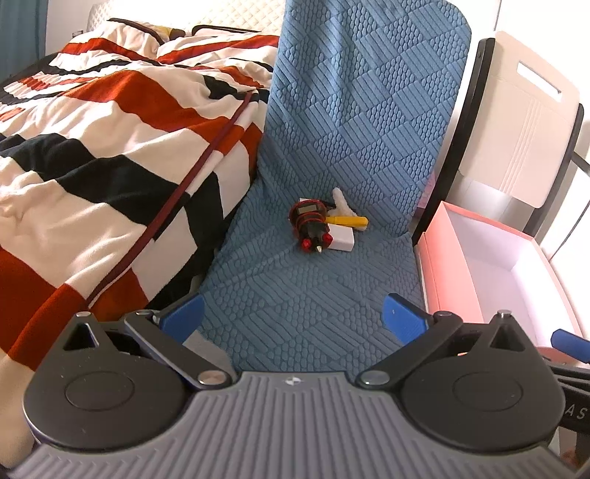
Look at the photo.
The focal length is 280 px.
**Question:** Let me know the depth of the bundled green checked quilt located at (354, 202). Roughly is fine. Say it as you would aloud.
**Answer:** not in frame

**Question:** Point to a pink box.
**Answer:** (441, 258)

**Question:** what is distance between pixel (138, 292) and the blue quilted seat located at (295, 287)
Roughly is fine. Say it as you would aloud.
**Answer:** two hundred forty-seven millimetres

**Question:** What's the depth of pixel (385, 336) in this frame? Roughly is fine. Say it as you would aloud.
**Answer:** three hundred ninety-one millimetres

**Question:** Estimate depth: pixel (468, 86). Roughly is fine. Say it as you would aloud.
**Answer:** four hundred eighteen millimetres

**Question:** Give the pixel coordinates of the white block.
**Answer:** (341, 240)

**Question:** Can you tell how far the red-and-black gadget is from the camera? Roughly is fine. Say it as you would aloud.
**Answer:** five hundred millimetres

